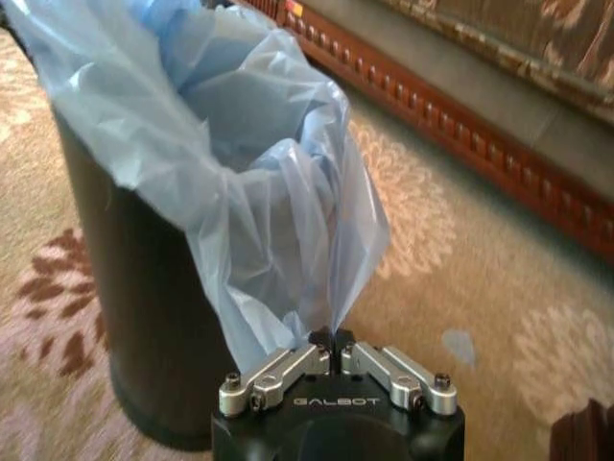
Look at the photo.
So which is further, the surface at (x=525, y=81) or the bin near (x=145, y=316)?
the surface at (x=525, y=81)
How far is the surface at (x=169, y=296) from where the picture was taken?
0.222 m
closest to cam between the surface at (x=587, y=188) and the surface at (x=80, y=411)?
the surface at (x=80, y=411)
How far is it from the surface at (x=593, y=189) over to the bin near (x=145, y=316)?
0.805 m
